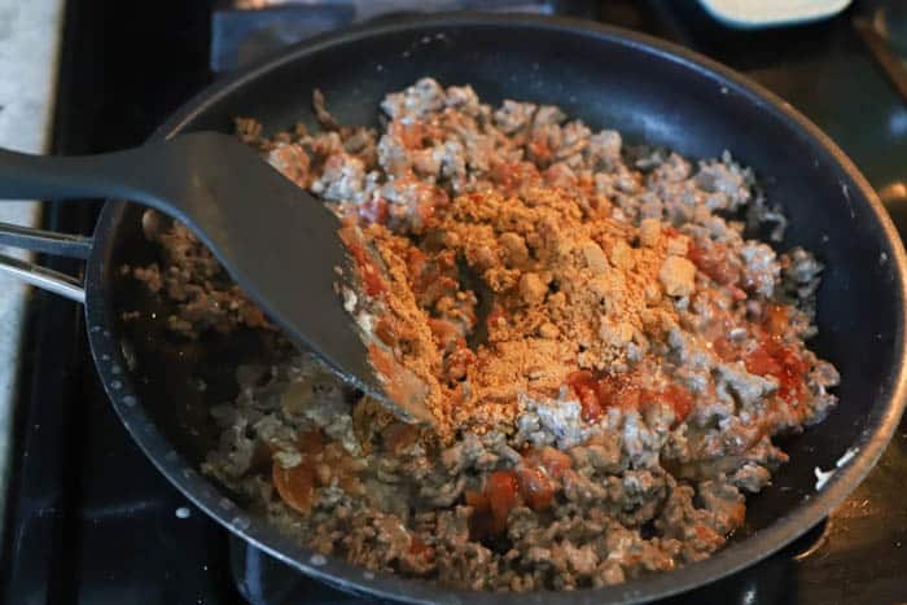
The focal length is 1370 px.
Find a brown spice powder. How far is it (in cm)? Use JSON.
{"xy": [533, 297], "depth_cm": 48.4}
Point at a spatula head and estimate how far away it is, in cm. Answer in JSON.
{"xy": [276, 251], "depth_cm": 42.8}
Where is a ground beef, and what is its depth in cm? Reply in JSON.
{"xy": [564, 441], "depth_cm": 45.8}
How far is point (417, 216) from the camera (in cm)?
51.6
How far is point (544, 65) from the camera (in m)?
0.56
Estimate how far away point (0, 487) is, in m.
0.46
